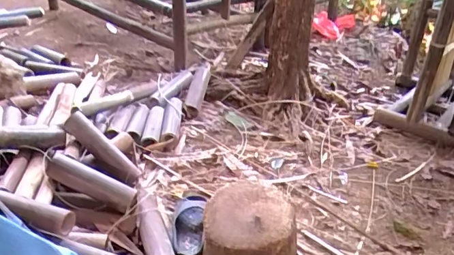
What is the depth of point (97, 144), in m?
1.56
